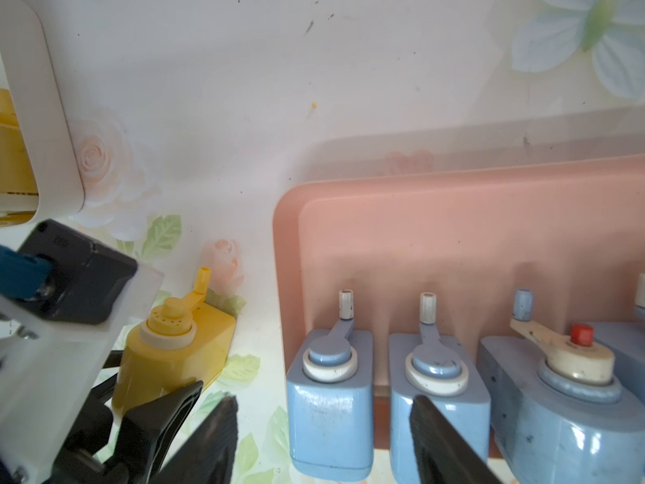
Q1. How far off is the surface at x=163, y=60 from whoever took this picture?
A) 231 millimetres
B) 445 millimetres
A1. A) 231 millimetres

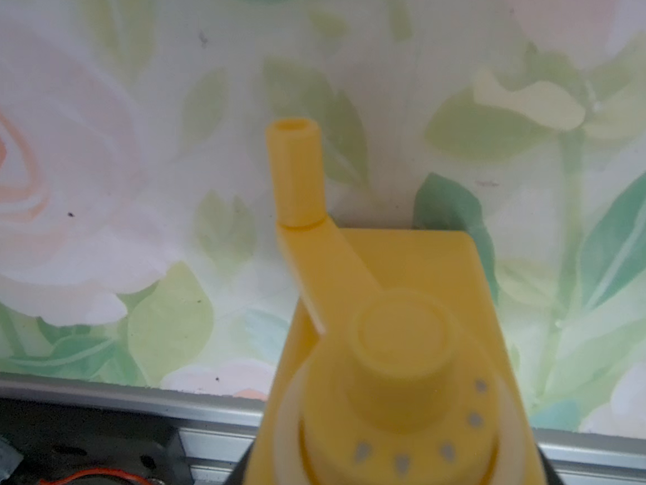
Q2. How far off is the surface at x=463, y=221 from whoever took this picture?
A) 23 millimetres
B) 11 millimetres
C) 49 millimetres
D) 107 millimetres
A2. D) 107 millimetres

